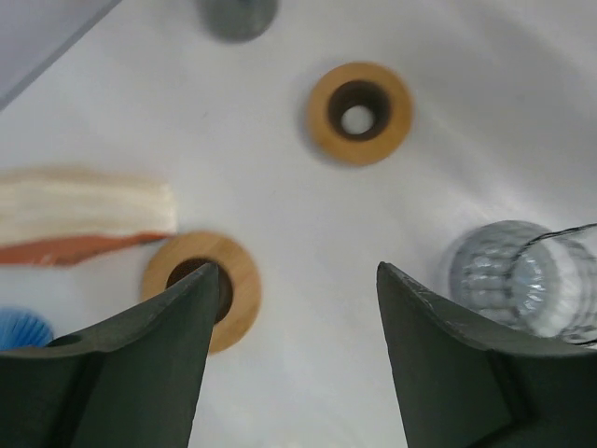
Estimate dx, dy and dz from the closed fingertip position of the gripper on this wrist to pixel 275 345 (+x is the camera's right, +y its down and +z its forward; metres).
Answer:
(-0.023, 0.094, 0.194)

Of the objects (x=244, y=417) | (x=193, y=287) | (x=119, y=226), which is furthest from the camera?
(x=244, y=417)

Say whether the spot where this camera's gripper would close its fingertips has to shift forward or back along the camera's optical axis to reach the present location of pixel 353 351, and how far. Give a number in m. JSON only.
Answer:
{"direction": "forward", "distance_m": 0.186}

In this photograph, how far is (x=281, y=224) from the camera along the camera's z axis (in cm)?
35.7

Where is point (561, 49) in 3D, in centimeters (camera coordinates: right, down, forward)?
(24.8, -16.9, 34.5)

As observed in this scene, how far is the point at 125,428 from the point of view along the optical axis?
74mm

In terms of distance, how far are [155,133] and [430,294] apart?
35.8 centimetres

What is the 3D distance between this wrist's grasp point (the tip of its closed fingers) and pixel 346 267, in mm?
201

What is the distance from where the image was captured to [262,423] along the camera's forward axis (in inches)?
13.26

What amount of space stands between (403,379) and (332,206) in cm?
24.8

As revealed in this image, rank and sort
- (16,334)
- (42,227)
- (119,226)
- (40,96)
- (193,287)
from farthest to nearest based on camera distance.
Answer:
(40,96) → (16,334) → (119,226) → (42,227) → (193,287)

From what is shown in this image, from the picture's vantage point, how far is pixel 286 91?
0.372 metres

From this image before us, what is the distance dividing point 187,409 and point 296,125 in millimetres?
303

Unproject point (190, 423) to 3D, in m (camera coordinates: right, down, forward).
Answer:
(-0.035, 0.062, 0.115)

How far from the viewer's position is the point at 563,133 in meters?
0.336

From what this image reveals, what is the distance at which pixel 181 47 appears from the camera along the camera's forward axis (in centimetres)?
39.3

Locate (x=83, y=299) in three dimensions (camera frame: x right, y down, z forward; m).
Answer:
(-0.225, 0.074, 0.372)

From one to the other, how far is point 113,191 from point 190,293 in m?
0.245

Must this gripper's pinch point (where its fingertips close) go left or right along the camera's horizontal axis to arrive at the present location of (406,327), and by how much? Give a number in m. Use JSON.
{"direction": "right", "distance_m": 0.034}

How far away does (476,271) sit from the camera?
0.330 metres

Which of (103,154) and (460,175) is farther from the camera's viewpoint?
(103,154)

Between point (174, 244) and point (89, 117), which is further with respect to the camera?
point (89, 117)

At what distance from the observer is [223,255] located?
0.351m

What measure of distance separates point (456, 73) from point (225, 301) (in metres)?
0.314

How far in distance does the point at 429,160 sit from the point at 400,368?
0.270 metres

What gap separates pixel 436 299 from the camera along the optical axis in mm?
103

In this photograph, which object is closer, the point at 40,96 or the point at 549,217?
the point at 549,217
